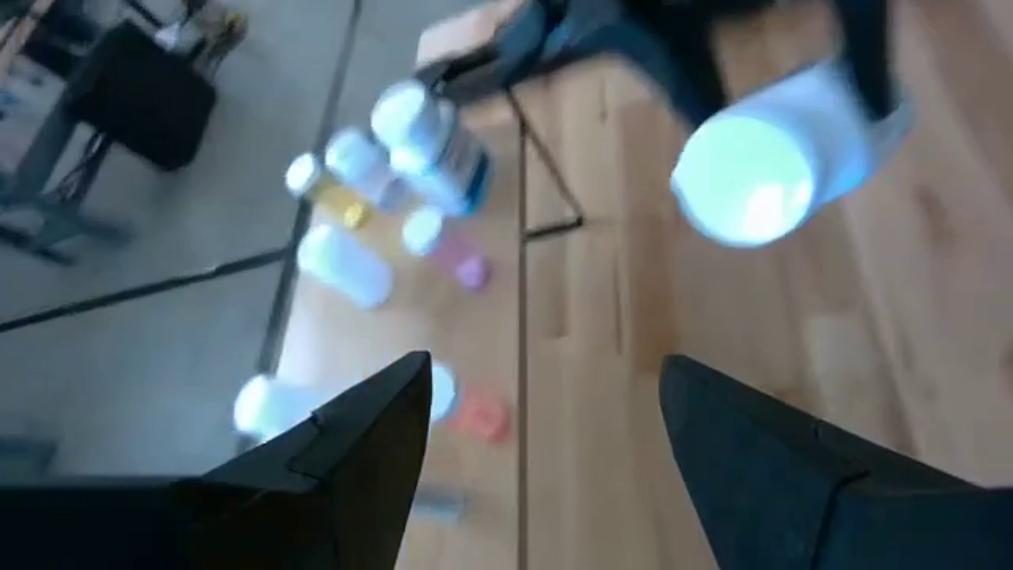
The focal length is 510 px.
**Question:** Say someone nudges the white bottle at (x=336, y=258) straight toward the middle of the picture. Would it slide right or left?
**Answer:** right

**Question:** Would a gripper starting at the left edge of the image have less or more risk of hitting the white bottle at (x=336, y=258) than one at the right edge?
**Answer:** more

